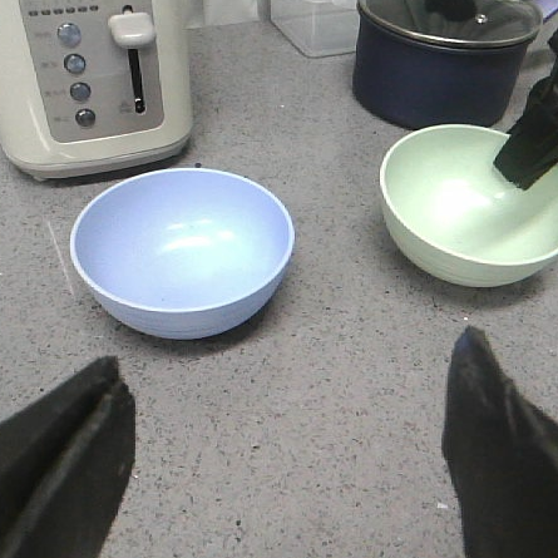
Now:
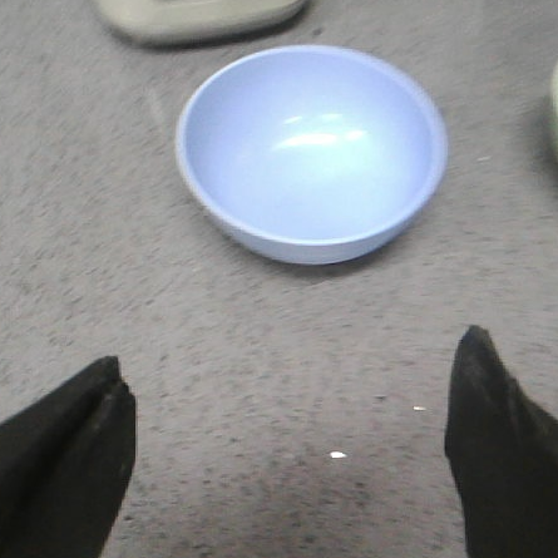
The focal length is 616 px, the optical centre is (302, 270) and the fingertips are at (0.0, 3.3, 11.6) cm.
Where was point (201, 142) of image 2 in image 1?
[92, 246]
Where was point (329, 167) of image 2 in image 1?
[206, 263]
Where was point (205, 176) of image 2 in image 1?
[95, 272]
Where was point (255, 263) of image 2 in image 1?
[142, 348]
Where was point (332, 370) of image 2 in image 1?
[213, 429]
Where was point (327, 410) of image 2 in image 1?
[208, 463]
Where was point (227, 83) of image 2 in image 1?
[115, 198]
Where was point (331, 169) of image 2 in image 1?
[209, 265]
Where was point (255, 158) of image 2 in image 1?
[142, 259]
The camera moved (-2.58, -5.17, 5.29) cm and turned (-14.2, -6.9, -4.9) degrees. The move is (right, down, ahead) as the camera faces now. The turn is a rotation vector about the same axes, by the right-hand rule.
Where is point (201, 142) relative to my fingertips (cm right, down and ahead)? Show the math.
Same point in image 1: (92, 246)
Lens distortion: small
Corrected for the turn = (92, 246) rotated by (14.2, 6.9, 4.9) degrees = (174, 77)
Disparity in y = 77 - 142 = -65 px
Pixels from centre = 77 - 270 = -193 px
Depth = (focal length · move down - pixels from centre · move ahead) / disparity = (616 · (-5.17) - (-193) · 5.29) / (-65) = (-3184.72 - (-1020.97)) / (-65) = -2163.75 / (-65) = 33.3 cm
Right of the camera = (x - centre x) · depth / focal length = (201 - 302) · 33.3 / 616 = -5.5 cm
Down from the camera = (y - centre y) · depth / focal length = (142 - 270) · 33.3 / 616 = -6.9 cm
From the fingertips = (right, down, depth) - fingertips = (-5.5, -6.9, 33.3) - (0.0, 3.3, 11.6) = (-5.5, -10.2, 21.7) cm
Would the fingertips close on that exact spot? no
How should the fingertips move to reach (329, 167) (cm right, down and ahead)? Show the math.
Same point in image 1: (206, 263)
Lens distortion: small
Corrected for the turn = (206, 263) rotated by (14.2, 6.9, 4.9) degrees = (287, 102)
Disparity in y = 102 - 167 = -65 px
Pixels from centre = 102 - 270 = -168 px
Depth = (focal length · move down - pixels from centre · move ahead) / disparity = (616 · (-5.17) - (-168) · 5.29) / (-65) = (-3184.72 - (-888.72)) / (-65) = -2296 / (-65) = 35.3 cm
Right of the camera = (x - centre x) · depth / focal length = (329 - 302) · 35.3 / 616 = 1.5 cm
Down from the camera = (y - centre y) · depth / focal length = (167 - 270) · 35.3 / 616 = -5.9 cm
From the fingertips = (right, down, depth) - fingertips = (1.5, -5.9, 35.3) - (0.0, 3.3, 11.6) = (1.5, -9.2, 23.7) cm
Would the fingertips close on that exact spot? no
